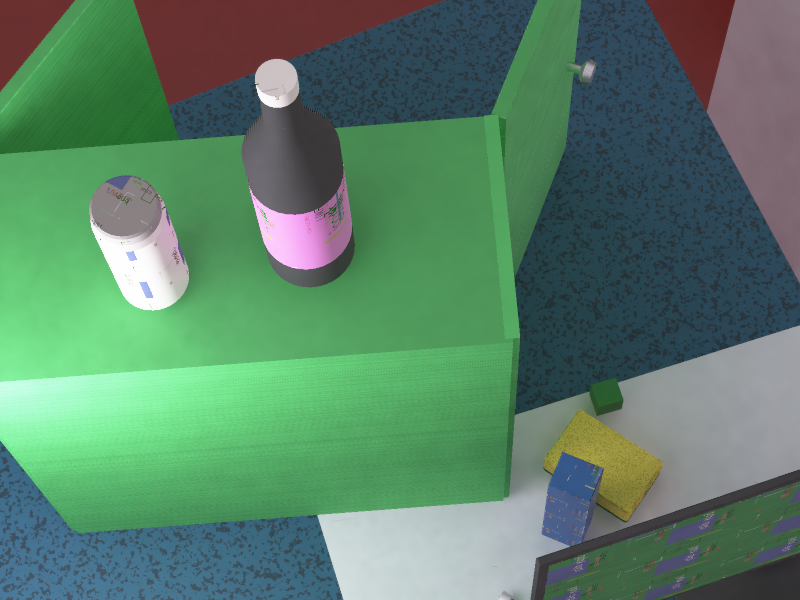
The scene depth at the surface at (171,85) is 3.0 m.
Of the surface at (160,39) and the bottle @ (297,182), the camera is closer to the bottle @ (297,182).
For the sponge @ (613,455) versus the jar @ (139,242), the deeper object is the sponge.
Measured from the camera, the block @ (606,396) is 2.0 m away.
